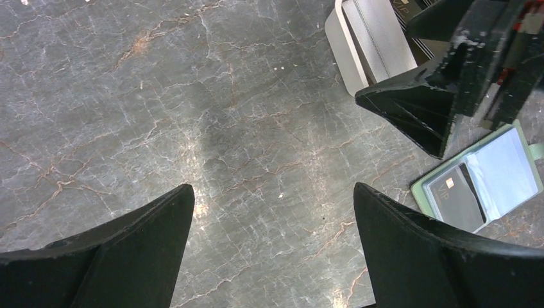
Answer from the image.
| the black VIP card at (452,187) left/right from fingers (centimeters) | 20.6 right |
